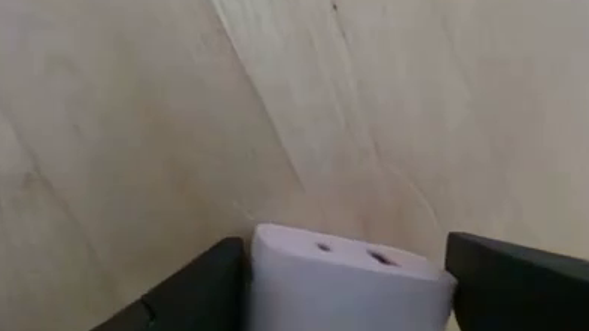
am i right that the spot at pixel <222, 283> is further from camera than the spot at pixel <326, 86>
True or false? false
please estimate depth for the spot at pixel <372, 145>
In cm, please. Tell me briefly. Approximately 10.6 cm.
What's the depth to the spot at pixel <368, 164>? In cm, please. Tell me briefly. 10.6 cm from the camera.
How far does the spot at pixel <86, 300> lie from the point of view of this shot? In cm, please. Tell me briefly. Around 9.8 cm.
what depth is the spot at pixel <204, 85> at
In cm, please. Tell me briefly. Its depth is about 9.7 cm.
What is the true 3D distance from the spot at pixel <368, 164> to the spot at pixel <204, 85>? In cm, please. Tell me briefly. About 3.8 cm.
